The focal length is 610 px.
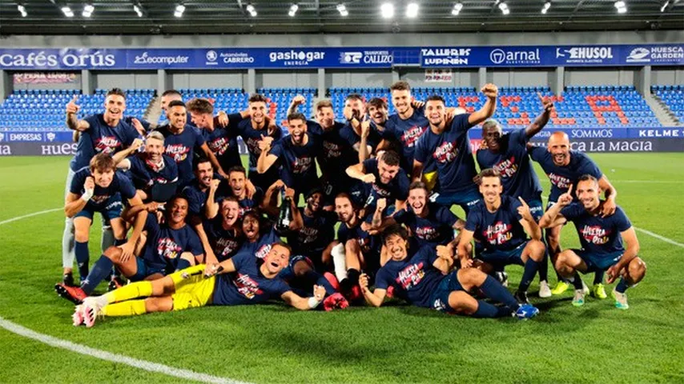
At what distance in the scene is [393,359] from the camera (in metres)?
4.45

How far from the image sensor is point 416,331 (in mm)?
5129

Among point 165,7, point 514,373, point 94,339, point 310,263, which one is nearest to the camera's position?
point 514,373

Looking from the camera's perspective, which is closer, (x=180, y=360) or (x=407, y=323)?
(x=180, y=360)

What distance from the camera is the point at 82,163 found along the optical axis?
6699 millimetres

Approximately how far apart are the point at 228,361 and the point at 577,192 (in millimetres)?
3686

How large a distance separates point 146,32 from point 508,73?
19.8 m

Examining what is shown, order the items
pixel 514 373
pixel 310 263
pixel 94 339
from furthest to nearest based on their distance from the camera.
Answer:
1. pixel 310 263
2. pixel 94 339
3. pixel 514 373

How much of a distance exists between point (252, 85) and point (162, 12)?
5976 mm

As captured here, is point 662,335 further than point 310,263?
No

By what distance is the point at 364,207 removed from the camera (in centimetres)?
715

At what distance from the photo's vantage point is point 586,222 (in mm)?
6062

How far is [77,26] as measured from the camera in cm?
3194

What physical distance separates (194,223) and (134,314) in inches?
51.2

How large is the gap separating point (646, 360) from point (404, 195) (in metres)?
3.14

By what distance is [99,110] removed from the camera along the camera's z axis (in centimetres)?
3127

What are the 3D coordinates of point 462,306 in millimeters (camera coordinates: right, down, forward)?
(1083, 1025, 5496)

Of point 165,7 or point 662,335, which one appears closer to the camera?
point 662,335

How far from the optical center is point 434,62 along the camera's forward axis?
32.8 m

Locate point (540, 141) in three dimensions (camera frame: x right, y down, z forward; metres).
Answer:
(8.92, -2.29, 27.53)

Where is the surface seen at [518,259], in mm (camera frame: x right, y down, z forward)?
(1807, 693, 6262)

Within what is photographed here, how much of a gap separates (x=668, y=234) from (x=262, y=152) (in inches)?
260

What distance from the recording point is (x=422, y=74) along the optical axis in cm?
3384
